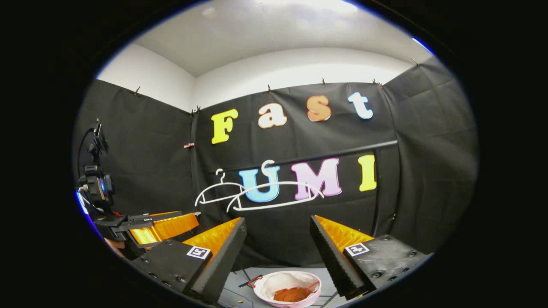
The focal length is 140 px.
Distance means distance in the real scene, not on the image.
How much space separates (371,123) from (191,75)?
103.60 inches

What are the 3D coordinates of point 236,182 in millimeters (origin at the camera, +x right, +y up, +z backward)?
(-301, -223, -1008)

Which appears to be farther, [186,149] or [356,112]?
[186,149]

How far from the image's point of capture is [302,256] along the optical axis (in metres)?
0.847

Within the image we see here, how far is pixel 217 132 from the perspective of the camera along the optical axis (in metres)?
1.085

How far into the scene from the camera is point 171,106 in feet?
2.869

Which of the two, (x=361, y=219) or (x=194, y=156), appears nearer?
(x=361, y=219)

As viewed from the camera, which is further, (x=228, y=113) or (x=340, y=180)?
(x=228, y=113)

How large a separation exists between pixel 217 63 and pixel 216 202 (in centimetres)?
224.4

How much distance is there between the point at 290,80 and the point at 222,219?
72.30 inches

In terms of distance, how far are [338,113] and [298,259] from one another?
1415 mm

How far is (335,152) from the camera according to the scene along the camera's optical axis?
0.916m

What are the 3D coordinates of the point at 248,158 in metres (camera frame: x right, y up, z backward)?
(-0.202, -0.013, -1.023)

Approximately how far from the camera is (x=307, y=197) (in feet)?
2.965

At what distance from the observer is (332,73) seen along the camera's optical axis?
1337 mm

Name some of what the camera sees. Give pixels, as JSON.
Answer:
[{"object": "laundry hamper", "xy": [260, 287]}, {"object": "orange-brown clothing", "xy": [292, 294]}]

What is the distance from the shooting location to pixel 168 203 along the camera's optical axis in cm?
77.2

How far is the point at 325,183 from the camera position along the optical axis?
0.896 m
